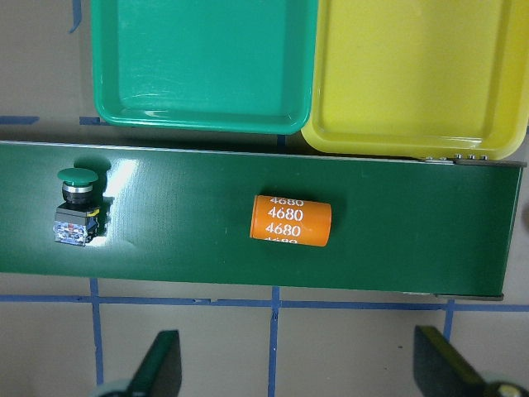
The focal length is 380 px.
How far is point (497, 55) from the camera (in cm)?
45.0
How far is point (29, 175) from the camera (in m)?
0.420
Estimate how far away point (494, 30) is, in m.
0.446
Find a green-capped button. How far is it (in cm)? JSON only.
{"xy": [74, 177], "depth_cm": 40.5}
